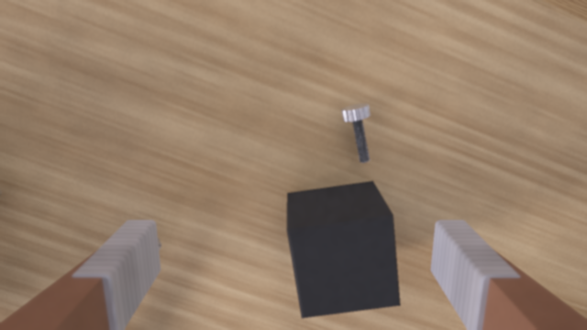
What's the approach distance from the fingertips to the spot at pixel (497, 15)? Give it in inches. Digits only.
1.0
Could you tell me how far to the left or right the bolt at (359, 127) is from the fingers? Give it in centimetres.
right 2.2
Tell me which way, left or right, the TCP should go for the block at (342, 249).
right
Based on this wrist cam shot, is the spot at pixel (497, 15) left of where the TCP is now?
No
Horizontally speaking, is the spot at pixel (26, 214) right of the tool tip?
No
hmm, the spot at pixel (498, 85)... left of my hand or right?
right
